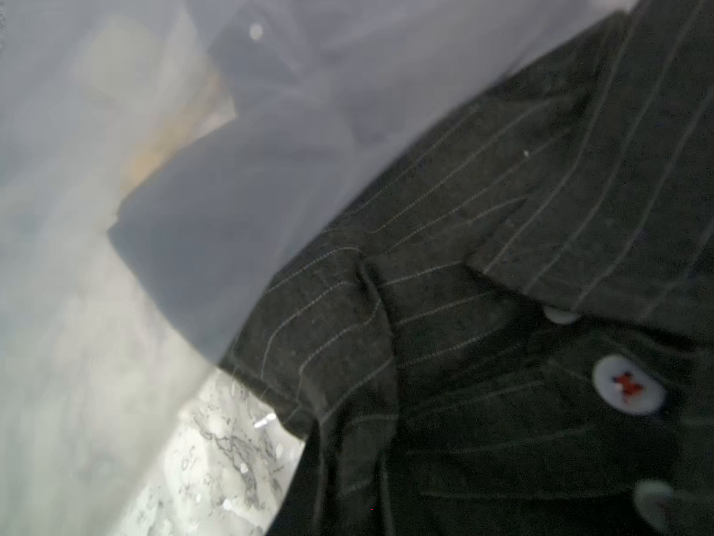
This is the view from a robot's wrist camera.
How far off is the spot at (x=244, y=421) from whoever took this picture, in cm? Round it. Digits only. 16
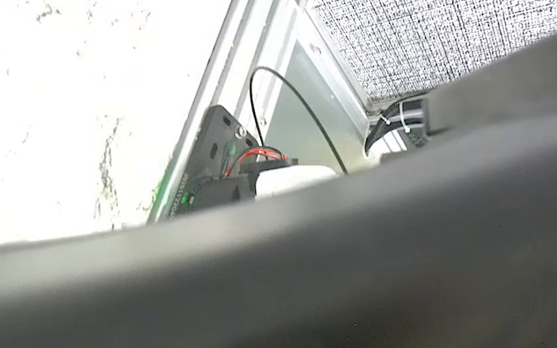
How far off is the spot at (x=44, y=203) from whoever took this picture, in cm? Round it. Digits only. 34
